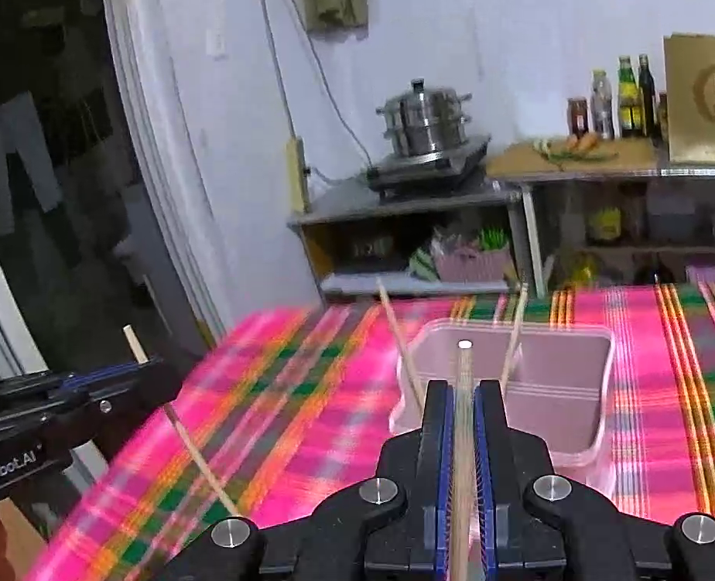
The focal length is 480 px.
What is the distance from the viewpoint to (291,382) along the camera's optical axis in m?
0.618

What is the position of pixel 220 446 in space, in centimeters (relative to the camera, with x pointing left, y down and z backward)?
(17.1, 18.4, -53.7)

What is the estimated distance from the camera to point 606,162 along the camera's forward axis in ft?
3.315

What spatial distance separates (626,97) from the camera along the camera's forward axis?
47.40 inches

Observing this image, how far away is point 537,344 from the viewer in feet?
1.076

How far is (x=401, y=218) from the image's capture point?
1539mm

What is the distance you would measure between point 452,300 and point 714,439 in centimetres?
42.7

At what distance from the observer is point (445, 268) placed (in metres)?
1.348

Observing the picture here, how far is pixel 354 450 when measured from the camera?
1.540 feet

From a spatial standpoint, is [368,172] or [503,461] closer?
[503,461]

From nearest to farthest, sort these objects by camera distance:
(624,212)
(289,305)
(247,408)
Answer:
(247,408)
(624,212)
(289,305)

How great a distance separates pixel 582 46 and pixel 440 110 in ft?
1.702

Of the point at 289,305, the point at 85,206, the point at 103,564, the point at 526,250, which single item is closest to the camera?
the point at 103,564

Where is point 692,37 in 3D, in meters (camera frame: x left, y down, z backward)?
(-0.709, -0.571, -0.747)

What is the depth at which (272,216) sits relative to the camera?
1444 millimetres

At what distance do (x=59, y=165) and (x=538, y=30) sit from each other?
109.86 inches

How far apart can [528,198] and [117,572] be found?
3.763 feet

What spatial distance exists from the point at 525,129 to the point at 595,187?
0.322 m

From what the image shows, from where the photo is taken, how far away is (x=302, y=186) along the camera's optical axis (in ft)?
4.895

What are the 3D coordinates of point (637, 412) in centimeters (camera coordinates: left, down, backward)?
(-25.6, 11.9, -38.0)

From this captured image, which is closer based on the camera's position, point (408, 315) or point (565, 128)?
point (408, 315)

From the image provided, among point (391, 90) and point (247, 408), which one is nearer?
point (247, 408)

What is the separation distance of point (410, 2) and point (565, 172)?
0.903m
